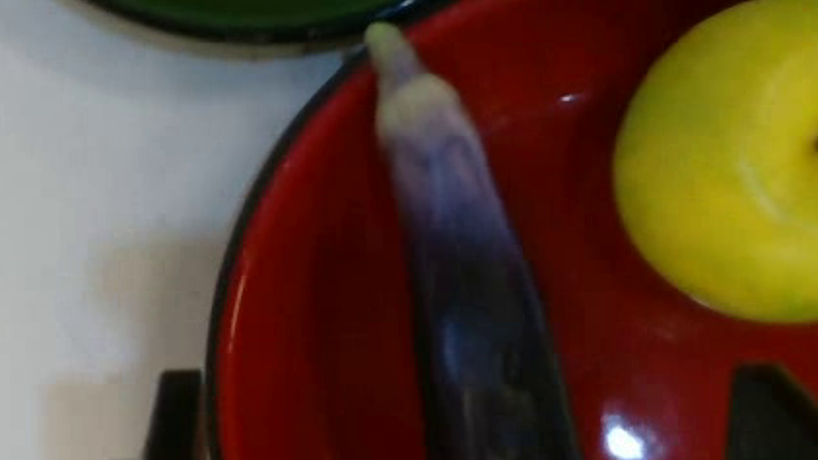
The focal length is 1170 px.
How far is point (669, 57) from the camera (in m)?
0.308
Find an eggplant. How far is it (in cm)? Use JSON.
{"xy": [477, 317], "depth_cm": 30.5}
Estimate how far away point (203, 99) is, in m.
0.370
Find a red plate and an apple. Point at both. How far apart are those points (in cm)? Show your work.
Red plate: pixel (302, 375), depth ≈ 34.0 cm
Apple: pixel (749, 179), depth ≈ 28.5 cm
Difference in the image plane ≈ 11.9 cm
Depth difference = 34.0 − 28.5 = 5.5 cm
Total distance = √(difference in the image plane² + depth difference²) = √(11.9² + 5.5²) = 13.1 cm
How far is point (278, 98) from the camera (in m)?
0.367
